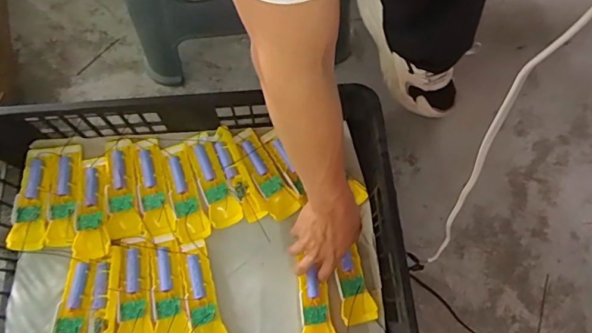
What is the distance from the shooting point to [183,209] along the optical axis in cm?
68.7

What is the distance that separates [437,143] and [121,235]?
0.550 metres

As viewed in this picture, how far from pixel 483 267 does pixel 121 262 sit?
1.850 ft

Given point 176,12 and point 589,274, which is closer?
point 176,12

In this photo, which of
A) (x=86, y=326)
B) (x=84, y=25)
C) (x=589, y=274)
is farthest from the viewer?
(x=84, y=25)

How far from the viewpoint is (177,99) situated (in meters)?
0.636

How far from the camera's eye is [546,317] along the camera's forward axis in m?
0.679

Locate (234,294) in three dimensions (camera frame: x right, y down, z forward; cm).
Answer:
(-9.2, 19.3, 67.5)

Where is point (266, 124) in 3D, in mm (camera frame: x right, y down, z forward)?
(-50, -74, 750)

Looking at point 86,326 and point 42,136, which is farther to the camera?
point 42,136

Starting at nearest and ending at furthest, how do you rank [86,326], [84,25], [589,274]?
[86,326] → [589,274] → [84,25]

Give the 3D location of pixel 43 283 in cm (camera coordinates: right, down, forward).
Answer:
(-36.3, 16.8, 65.3)

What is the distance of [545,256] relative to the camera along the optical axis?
0.711m

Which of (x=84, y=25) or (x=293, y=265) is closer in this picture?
(x=293, y=265)

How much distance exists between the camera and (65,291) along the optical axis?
0.636 metres

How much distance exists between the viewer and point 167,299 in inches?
25.11

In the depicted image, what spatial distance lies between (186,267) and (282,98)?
412 millimetres

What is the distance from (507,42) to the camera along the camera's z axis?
84.3cm

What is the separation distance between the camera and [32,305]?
0.641 metres

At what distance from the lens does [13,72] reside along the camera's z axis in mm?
775

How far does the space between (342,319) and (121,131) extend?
1.484 ft

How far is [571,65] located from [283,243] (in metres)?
0.653

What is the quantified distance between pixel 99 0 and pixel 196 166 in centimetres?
41.7
